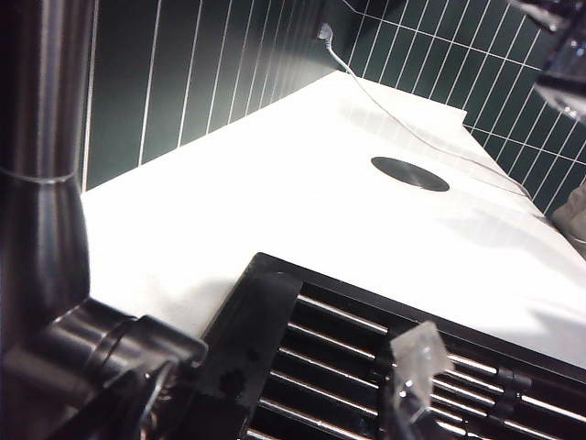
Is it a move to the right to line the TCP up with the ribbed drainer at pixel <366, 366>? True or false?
True
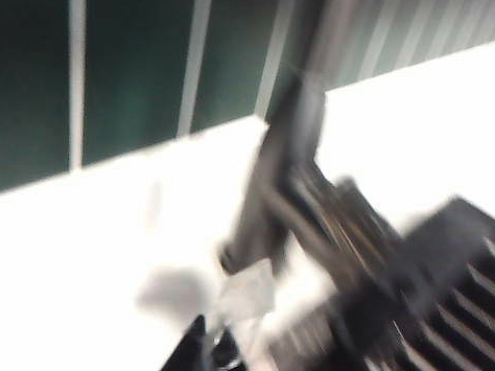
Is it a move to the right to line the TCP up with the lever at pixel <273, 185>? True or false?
True
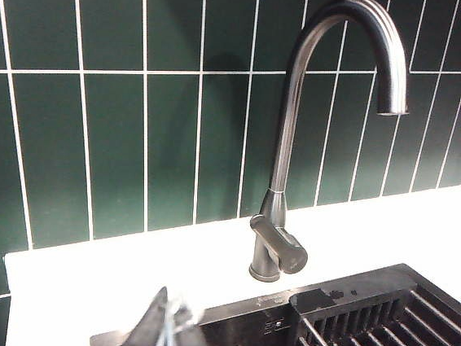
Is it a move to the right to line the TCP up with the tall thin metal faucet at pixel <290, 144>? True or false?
True
